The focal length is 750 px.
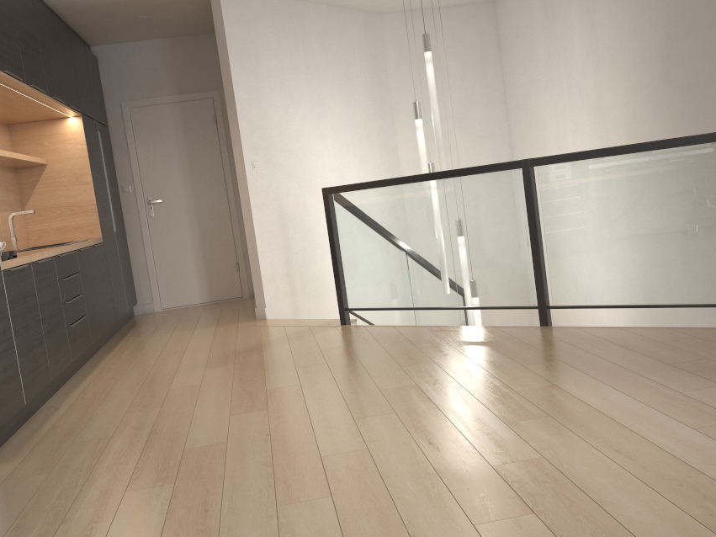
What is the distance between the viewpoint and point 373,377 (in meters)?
3.84

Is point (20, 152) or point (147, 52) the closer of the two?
point (20, 152)

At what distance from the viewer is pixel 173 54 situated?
7380mm

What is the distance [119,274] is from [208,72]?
224cm

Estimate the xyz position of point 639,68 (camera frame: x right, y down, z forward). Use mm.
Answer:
(1975, -1405, 5266)

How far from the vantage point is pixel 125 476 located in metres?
2.86

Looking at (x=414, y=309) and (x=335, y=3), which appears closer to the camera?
(x=414, y=309)

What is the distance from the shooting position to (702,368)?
3.26m

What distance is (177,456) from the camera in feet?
9.89

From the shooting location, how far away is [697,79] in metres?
4.63

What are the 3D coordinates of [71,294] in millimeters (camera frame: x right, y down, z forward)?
(-1930, 173, 4996)

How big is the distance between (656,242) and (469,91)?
165 inches

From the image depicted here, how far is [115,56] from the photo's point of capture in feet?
24.0

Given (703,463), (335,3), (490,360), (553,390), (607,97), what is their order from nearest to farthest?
(703,463), (553,390), (490,360), (607,97), (335,3)

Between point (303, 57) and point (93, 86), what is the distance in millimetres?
1995

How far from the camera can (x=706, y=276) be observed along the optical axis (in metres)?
3.93

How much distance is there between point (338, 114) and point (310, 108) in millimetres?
416

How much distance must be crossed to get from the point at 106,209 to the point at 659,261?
4.67m

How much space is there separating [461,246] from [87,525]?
295cm

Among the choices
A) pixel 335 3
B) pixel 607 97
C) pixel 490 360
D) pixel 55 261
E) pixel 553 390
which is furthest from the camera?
pixel 335 3

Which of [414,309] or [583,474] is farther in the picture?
[414,309]

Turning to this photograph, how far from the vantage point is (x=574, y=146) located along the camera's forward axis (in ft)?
21.2

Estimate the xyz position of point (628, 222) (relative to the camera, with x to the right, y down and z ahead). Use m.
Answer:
(1.48, -0.25, 4.12)
